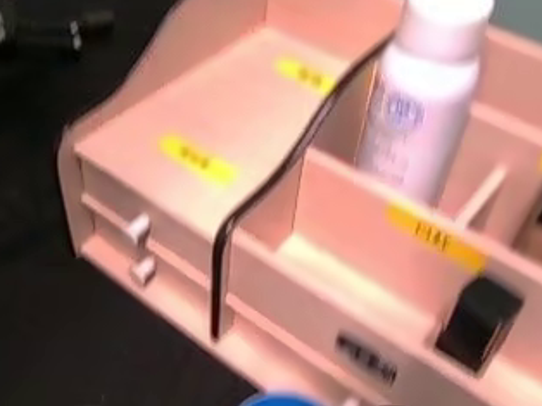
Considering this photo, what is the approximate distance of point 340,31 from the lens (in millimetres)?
428

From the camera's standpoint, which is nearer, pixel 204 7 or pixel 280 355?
pixel 280 355

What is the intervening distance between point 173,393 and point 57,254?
121mm

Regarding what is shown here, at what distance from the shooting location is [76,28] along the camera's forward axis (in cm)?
38.7

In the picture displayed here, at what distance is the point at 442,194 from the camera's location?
37.5 cm

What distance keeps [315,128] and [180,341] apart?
0.457 feet

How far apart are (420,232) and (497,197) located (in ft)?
0.205

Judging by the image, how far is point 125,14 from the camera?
2.059 feet

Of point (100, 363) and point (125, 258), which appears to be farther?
point (125, 258)

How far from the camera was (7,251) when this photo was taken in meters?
0.411

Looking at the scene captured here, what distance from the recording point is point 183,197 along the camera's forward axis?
0.340m

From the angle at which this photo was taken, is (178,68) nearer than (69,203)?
No

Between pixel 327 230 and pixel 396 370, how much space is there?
0.091 meters

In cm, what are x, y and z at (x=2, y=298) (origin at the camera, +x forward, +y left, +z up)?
(38.6, 15.8, -5.6)

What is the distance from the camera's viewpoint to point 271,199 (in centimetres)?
33.4

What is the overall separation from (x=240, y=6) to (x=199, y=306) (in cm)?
19.0

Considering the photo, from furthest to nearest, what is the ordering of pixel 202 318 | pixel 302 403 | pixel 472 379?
pixel 202 318 > pixel 302 403 > pixel 472 379

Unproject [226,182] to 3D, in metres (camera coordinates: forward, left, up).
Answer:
(0.351, 0.023, 0.011)

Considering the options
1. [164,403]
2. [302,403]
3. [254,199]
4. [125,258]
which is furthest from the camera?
[125,258]

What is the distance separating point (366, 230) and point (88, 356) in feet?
0.538

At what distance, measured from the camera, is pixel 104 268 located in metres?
0.404

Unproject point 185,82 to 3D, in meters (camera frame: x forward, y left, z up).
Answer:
(0.410, 0.052, 0.073)

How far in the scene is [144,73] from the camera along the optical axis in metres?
0.383
